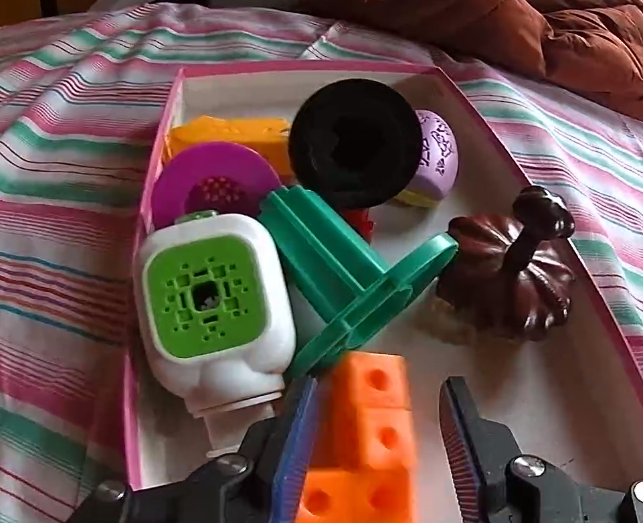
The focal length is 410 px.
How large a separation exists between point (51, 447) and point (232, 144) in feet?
0.459

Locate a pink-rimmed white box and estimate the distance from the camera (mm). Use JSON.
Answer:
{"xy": [616, 342], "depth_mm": 140}

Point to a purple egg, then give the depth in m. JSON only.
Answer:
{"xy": [437, 155], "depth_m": 0.205}

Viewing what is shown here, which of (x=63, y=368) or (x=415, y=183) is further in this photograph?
(x=415, y=183)

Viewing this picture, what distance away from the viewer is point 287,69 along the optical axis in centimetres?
26.0

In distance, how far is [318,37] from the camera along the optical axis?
0.356m

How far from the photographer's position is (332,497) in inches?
4.22

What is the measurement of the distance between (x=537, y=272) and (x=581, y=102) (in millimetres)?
355

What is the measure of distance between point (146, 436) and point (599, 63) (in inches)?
20.06

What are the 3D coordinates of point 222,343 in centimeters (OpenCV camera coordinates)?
(-3.0, 2.4, 11.7)

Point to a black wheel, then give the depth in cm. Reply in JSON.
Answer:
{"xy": [358, 140], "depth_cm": 17.5}

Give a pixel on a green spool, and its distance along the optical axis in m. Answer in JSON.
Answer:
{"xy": [346, 272], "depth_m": 0.134}

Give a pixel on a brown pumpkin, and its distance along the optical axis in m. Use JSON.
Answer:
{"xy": [507, 278], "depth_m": 0.144}

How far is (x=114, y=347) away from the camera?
0.512 feet

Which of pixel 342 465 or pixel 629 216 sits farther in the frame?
pixel 629 216

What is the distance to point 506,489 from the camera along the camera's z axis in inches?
2.65

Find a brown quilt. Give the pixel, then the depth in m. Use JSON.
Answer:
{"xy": [580, 32], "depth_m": 0.374}

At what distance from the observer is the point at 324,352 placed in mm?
129

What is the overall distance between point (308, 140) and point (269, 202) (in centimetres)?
3.8

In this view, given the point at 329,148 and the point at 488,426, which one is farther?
the point at 329,148

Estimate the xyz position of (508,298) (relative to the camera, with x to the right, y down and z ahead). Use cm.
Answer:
(6.9, 1.4, 14.2)

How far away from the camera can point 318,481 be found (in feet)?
0.361

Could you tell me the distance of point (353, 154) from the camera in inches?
6.96
